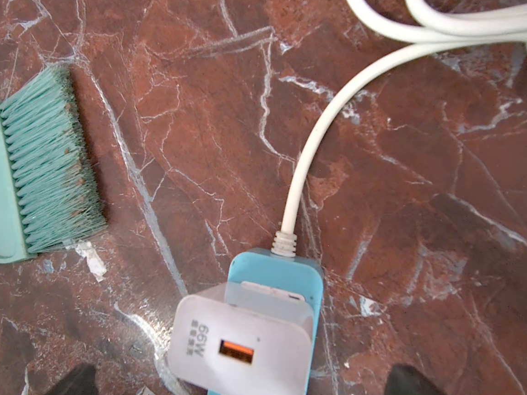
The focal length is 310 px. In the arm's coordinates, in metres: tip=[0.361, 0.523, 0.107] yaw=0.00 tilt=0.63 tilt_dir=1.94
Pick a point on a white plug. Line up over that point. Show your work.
White plug: at (241, 339)
Going straight down, the gripper lands at: (253, 362)
Offset right in the image ≈ -0.005 m
Offset up in the image ≈ 0.007 m
Image right, in the arm's axes = (cos(yaw), sin(yaw)) = (cos(0.00), sin(0.00)) = (1.000, 0.000)
Image up, in the arm's axes = (-sin(yaw), cos(yaw)) = (0.000, 1.000)
Move = offset right · image right + offset up · image up = -0.005 · (1.000, 0.000) + 0.007 · (0.000, 1.000) = (-0.005, 0.007) m
Goal = tip + move = (0.361, 0.523) + (-0.005, 0.007) = (0.356, 0.530) m
Length of the move = √((-0.005)² + 0.007²) = 0.009 m
Lined up before the move (within 0.02 m)? 0.009 < 0.02, so yes
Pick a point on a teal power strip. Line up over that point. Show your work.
Teal power strip: at (259, 267)
Going straight down, the gripper lands at: (253, 362)
Offset right in the image ≈ -0.009 m
Offset up in the image ≈ 0.027 m
Image right, in the arm's axes = (cos(yaw), sin(yaw)) = (cos(0.00), sin(0.00)) = (1.000, 0.000)
Image up, in the arm's axes = (-sin(yaw), cos(yaw)) = (0.000, 1.000)
Move = offset right · image right + offset up · image up = -0.009 · (1.000, 0.000) + 0.027 · (0.000, 1.000) = (-0.009, 0.027) m
Goal = tip + move = (0.361, 0.523) + (-0.009, 0.027) = (0.352, 0.550) m
Length of the move = √((-0.009)² + 0.027²) = 0.028 m
Lined up before the move (within 0.02 m)? 0.028 ≥ 0.02, so no
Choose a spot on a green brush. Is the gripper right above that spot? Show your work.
Green brush: at (24, 198)
Going straight down, the gripper lands at: (253, 362)
Offset right in the image ≈ -0.187 m
Offset up in the image ≈ 0.068 m
Image right, in the arm's axes = (cos(yaw), sin(yaw)) = (cos(0.00), sin(0.00)) = (1.000, 0.000)
Image up, in the arm's axes = (-sin(yaw), cos(yaw)) = (0.000, 1.000)
Move = offset right · image right + offset up · image up = -0.187 · (1.000, 0.000) + 0.068 · (0.000, 1.000) = (-0.187, 0.068) m
Goal = tip + move = (0.361, 0.523) + (-0.187, 0.068) = (0.174, 0.591) m
Length of the move = √((-0.187)² + 0.068²) = 0.199 m
Lined up (within 0.02 m)? 0.199 ≥ 0.02, so no
